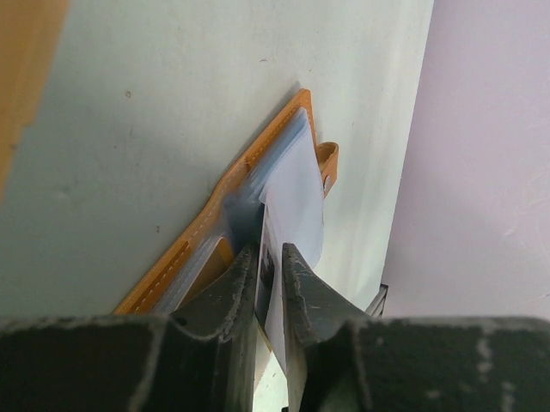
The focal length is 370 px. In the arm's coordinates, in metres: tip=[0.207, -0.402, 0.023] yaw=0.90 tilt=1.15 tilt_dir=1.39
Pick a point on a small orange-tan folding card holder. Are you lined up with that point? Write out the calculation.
Small orange-tan folding card holder: at (138, 302)
Spot straight below the gripper: (237, 242)
Offset right in the picture ~ -0.054 m
Offset up in the picture ~ 0.007 m (measured in the arm's xy plane; from this camera angle, the point appears below the landing spot)
Picture right, in the arm's axes = (cos(yaw), sin(yaw)) = (cos(0.90), sin(0.90)) = (0.622, 0.783)
Picture up, in the arm's axes = (-sin(yaw), cos(yaw)) = (-0.783, 0.622)
Move = offset right * picture right + offset up * picture up = -0.054 * (0.622, 0.783) + 0.007 * (-0.783, 0.622) = (-0.039, -0.038) m
Target = tip + move = (0.207, -0.402) + (-0.039, -0.038) = (0.168, -0.440) m
Distance to move = sqrt((-0.039)**2 + (-0.038)**2) = 0.054 m
Lined up (within 0.02 m)? 0.054 >= 0.02, so no
